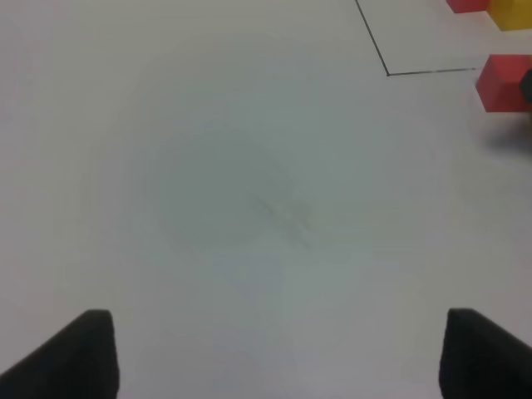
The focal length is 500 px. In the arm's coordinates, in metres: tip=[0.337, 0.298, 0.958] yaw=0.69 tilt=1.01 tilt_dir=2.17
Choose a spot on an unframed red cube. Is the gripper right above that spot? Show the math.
Unframed red cube: pixel (499, 72)
Going straight down, the gripper lands: below the picture
Gap right in the picture ~ 0.246 m
Gap up in the picture ~ 0.328 m
Picture right, in the arm's axes = (cos(yaw), sin(yaw)) = (cos(0.69), sin(0.69)) = (0.771, 0.637)
Picture up, in the arm's axes = (-sin(yaw), cos(yaw)) = (-0.637, 0.771)
Move = gap right * picture right + gap up * picture up = 0.246 * (0.771, 0.637) + 0.328 * (-0.637, 0.771) = (-0.019, 0.410) m
Goal = tip + move = (0.337, 0.298) + (-0.019, 0.410) = (0.318, 0.708) m
Distance to move = sqrt((-0.019)**2 + 0.410**2) = 0.410 m
Lined up (within 0.02 m)? 0.410 >= 0.02, so no
